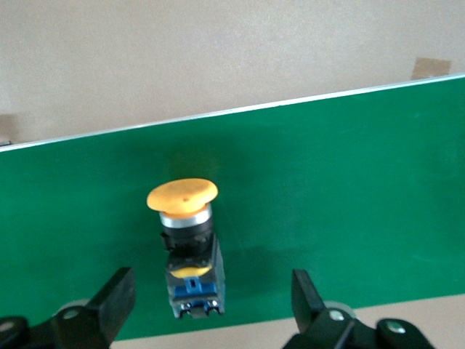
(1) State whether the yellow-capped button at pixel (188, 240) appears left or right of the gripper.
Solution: Left
